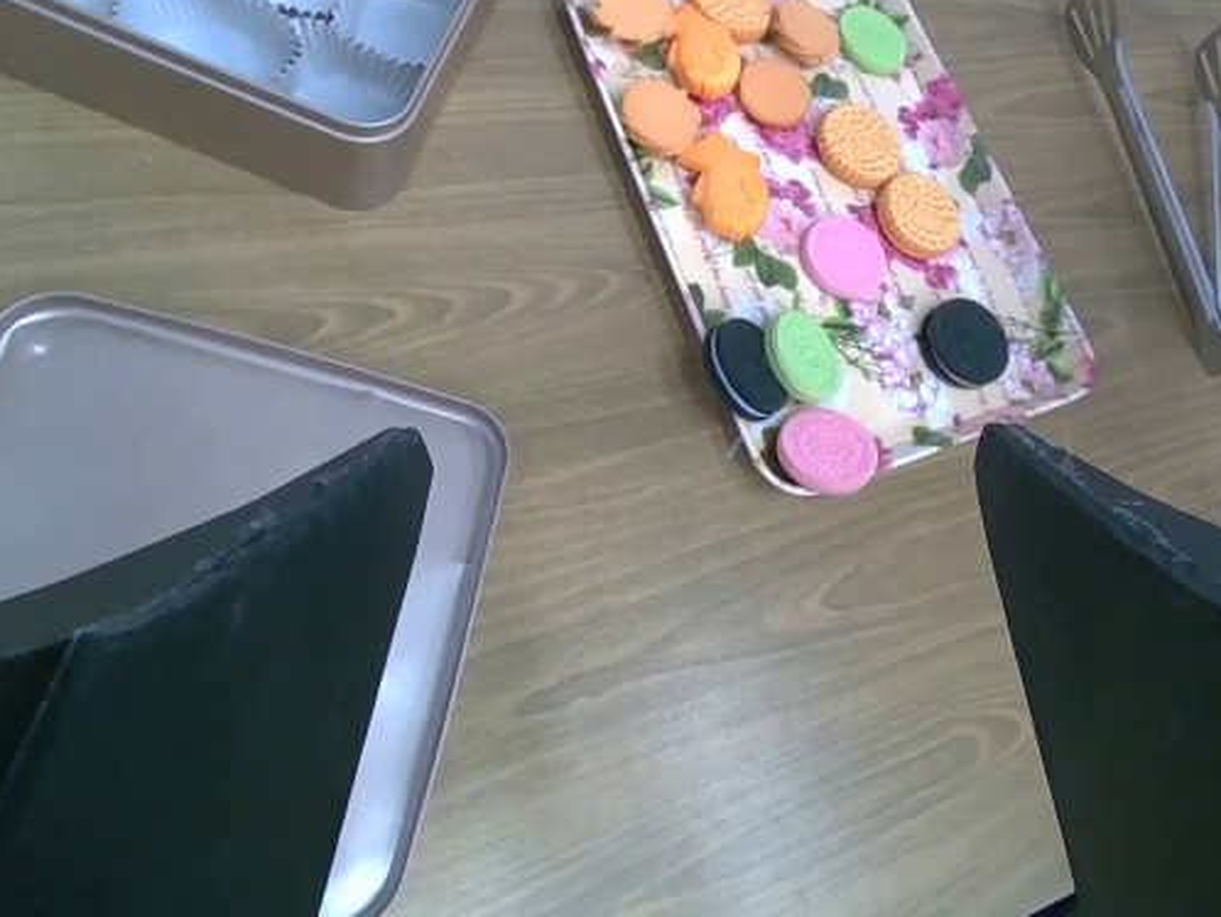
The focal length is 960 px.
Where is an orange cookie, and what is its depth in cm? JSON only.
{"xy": [923, 219], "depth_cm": 50.1}
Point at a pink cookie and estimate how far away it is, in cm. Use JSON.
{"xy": [829, 457], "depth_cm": 41.8}
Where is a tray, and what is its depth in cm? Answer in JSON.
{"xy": [915, 415], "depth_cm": 46.7}
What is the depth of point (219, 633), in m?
0.089
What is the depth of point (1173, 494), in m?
0.515
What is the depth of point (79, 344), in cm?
34.3
